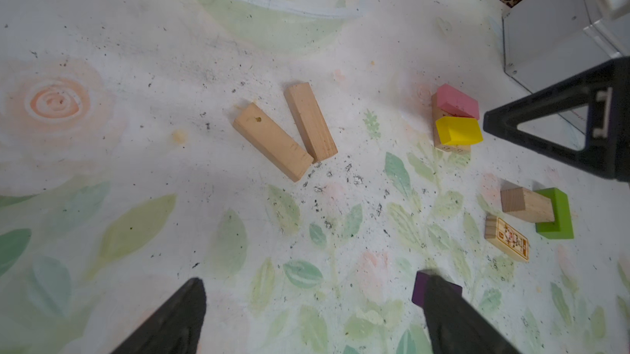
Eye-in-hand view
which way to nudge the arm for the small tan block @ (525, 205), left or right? right
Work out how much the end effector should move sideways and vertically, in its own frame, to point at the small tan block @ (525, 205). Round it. right 11 inches, down 5 inches
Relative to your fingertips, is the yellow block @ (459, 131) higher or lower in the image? higher
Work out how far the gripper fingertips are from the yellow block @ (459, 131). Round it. approximately 12 inches
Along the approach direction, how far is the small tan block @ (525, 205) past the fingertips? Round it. approximately 8 inches
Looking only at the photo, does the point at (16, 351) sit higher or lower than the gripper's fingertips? lower
